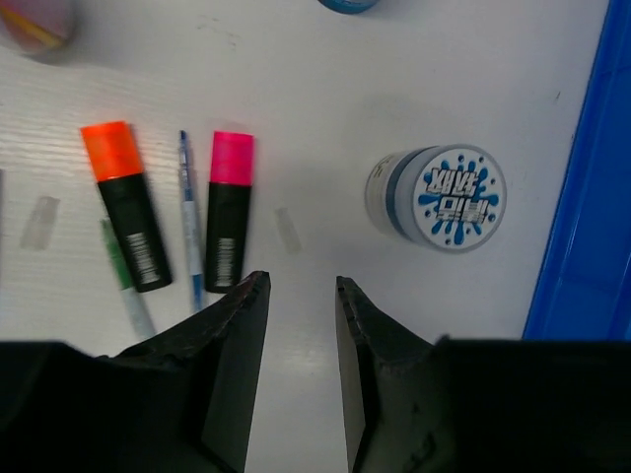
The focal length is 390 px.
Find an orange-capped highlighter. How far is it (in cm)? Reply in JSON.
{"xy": [110, 145], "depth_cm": 22.4}
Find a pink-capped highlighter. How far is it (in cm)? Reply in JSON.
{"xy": [233, 148], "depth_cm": 24.1}
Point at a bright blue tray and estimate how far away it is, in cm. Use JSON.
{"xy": [582, 301], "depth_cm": 28.2}
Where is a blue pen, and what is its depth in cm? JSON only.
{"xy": [189, 209], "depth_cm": 24.7}
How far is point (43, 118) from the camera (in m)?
0.23
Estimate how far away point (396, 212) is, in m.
0.23
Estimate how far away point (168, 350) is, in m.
0.07
